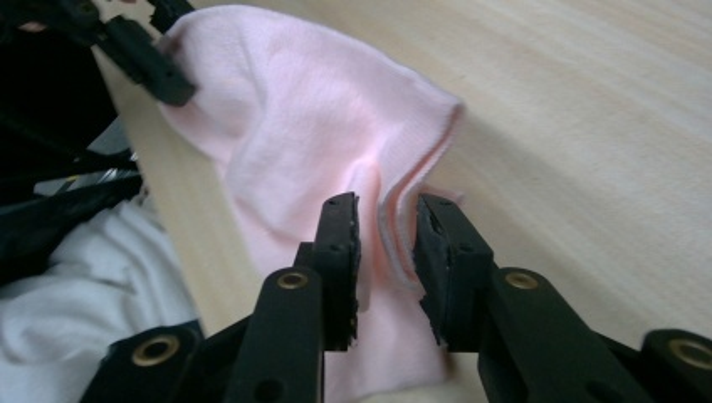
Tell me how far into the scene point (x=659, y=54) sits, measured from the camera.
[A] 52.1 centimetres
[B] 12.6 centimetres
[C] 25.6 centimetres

[B]

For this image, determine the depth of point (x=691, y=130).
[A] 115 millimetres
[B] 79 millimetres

[A]

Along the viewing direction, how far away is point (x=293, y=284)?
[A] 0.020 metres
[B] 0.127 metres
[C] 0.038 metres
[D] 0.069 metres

[D]

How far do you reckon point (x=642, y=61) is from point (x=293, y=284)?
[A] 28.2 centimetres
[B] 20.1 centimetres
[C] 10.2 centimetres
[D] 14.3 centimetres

[D]

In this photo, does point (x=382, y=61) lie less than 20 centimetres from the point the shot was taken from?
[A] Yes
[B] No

[A]

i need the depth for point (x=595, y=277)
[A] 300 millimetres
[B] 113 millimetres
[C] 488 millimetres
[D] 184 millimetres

[B]

